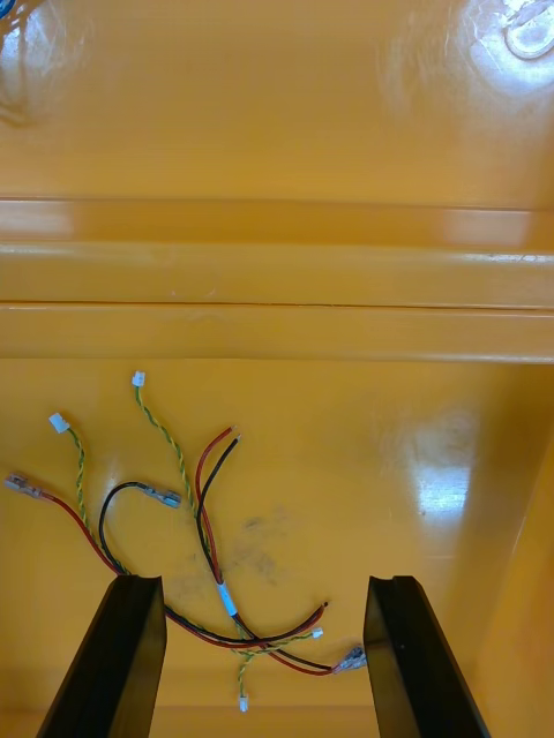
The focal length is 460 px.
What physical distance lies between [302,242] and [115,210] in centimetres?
7.9

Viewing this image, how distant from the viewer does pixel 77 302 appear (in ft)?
0.37

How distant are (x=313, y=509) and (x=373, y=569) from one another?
0.05 m

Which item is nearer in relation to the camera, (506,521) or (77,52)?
(77,52)

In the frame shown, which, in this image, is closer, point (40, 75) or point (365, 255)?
point (365, 255)

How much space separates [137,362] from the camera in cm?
18.9

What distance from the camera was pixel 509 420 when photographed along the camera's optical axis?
0.21 metres

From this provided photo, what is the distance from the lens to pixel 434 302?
4.50 inches

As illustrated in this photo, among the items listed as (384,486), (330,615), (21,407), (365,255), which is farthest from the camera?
(330,615)

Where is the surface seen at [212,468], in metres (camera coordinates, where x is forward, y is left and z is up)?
(0.211, 0.025, -0.046)

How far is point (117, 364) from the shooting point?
0.619 feet

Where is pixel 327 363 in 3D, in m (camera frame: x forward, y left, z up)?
(0.191, -0.025, 0.002)

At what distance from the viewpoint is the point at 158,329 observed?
0.12 meters

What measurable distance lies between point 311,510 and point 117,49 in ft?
0.66

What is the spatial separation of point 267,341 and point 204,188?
0.247ft

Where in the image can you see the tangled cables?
(226, 596)

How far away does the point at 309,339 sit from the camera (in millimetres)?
118

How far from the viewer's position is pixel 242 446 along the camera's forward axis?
207 mm
